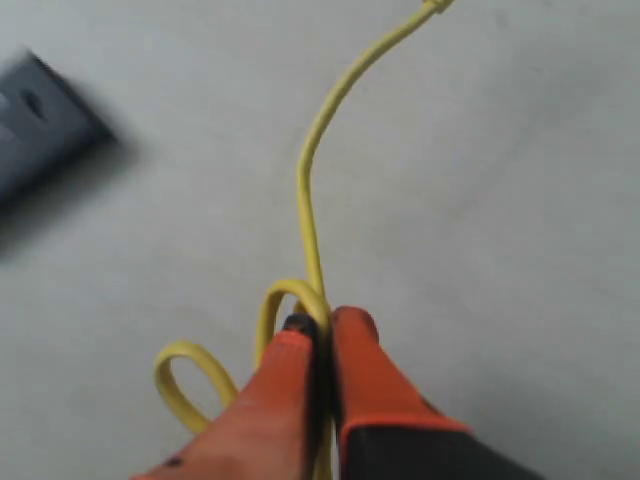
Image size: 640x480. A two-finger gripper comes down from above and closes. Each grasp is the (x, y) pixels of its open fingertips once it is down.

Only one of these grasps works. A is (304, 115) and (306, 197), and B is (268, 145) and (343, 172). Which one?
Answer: B

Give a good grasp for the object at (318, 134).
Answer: [[268, 134], [341, 177]]

